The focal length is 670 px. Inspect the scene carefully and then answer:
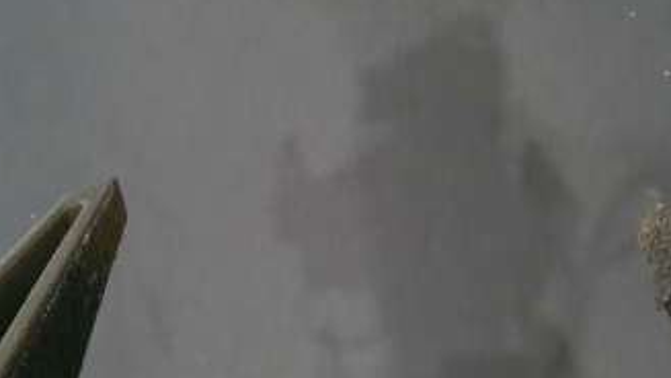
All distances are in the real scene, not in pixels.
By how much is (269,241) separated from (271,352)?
5.8cm

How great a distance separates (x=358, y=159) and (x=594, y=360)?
0.14m

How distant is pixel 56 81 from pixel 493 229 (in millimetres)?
213

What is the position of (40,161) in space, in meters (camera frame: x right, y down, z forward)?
(-0.143, -0.013, 0.321)

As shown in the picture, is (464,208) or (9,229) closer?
(464,208)

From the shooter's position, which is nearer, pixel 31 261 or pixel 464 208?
pixel 31 261

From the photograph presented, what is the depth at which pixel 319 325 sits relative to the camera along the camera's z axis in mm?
321

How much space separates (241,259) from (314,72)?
95 millimetres

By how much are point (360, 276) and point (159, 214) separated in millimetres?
101

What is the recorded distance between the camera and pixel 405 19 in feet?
0.93

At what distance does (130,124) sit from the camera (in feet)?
1.02

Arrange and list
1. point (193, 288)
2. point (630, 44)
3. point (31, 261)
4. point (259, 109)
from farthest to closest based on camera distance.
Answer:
point (193, 288), point (259, 109), point (630, 44), point (31, 261)

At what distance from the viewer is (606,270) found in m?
0.29

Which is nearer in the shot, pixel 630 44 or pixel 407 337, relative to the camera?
pixel 630 44

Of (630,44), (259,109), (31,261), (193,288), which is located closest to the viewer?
(31,261)

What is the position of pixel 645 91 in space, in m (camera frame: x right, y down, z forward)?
(0.127, -0.040, 0.277)

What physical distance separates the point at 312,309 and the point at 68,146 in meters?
0.14

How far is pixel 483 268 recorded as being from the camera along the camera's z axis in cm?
30.3

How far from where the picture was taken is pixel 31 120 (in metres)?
0.32

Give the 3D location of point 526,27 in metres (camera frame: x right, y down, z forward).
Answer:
(0.078, -0.066, 0.278)

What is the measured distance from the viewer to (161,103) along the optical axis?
30.7 cm

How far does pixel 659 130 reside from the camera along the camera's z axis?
27.9 centimetres

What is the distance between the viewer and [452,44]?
28.4 centimetres
